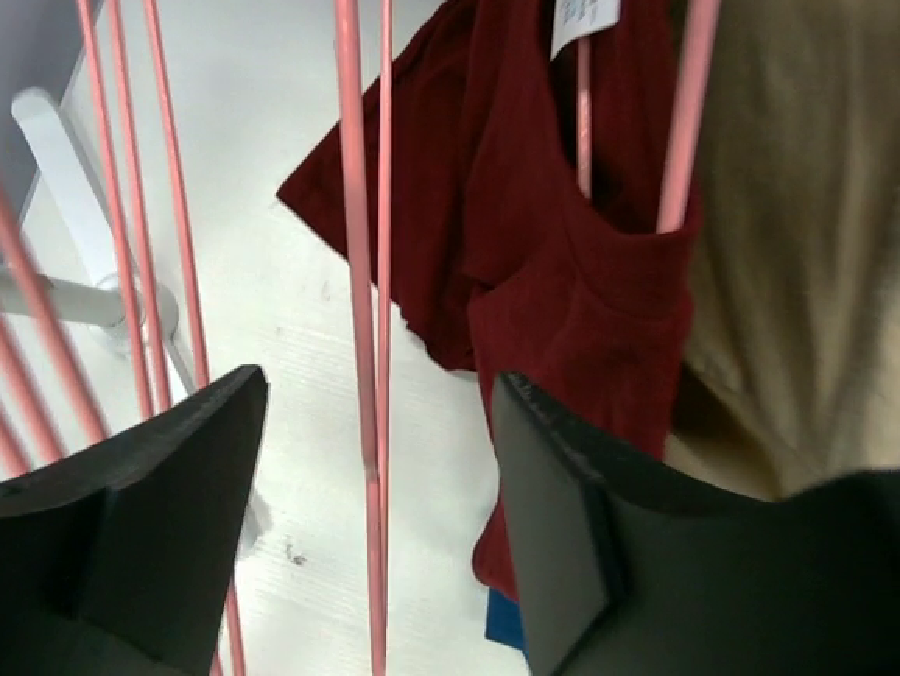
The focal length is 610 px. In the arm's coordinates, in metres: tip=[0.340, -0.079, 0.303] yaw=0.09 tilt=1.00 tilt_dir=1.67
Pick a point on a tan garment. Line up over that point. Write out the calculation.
Tan garment: at (798, 270)
Where the gripper would land: (402, 381)
Offset right in the image ≈ 0.123 m
Offset up in the image ≈ 0.033 m
Image right, in the arm's axes = (cos(yaw), sin(yaw)) = (cos(0.09), sin(0.09)) = (0.996, 0.090)
Image up, in the arm's axes = (-sin(yaw), cos(yaw)) = (-0.090, 0.996)
Move = offset right × image right + offset up × image up = 0.123 × (0.996, 0.090) + 0.033 × (-0.090, 0.996) = (0.120, 0.044) m
Goal = tip + move = (0.340, -0.079) + (0.120, 0.044) = (0.460, -0.035) m
Distance to move = √(0.120² + 0.044²) = 0.128 m
Already lined up (within 0.02 m)? 0.128 ≥ 0.02, so no
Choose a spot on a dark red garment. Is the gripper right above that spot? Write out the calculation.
Dark red garment: at (472, 170)
Where the gripper would land: (402, 381)
Offset right in the image ≈ 0.045 m
Offset up in the image ≈ 0.133 m
Image right, in the arm's axes = (cos(yaw), sin(yaw)) = (cos(0.09), sin(0.09)) = (0.996, 0.090)
Image up, in the arm's axes = (-sin(yaw), cos(yaw)) = (-0.090, 0.996)
Move = offset right × image right + offset up × image up = 0.045 × (0.996, 0.090) + 0.133 × (-0.090, 0.996) = (0.033, 0.137) m
Goal = tip + move = (0.340, -0.079) + (0.033, 0.137) = (0.373, 0.058) m
Distance to move = √(0.033² + 0.137²) = 0.141 m
Lined up (within 0.02 m)? 0.141 ≥ 0.02, so no
